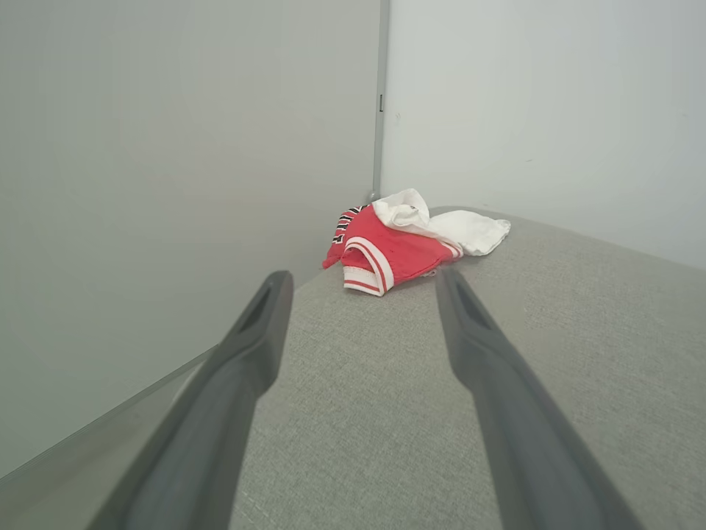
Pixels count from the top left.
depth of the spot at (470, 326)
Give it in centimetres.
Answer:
7.8 centimetres
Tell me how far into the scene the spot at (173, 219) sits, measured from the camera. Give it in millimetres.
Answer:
552 millimetres
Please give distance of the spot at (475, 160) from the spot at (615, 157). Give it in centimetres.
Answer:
25.7 centimetres
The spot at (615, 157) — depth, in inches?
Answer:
22.5 inches
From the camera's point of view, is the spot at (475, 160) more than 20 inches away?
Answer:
Yes
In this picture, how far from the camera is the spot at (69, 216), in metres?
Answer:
0.450 metres
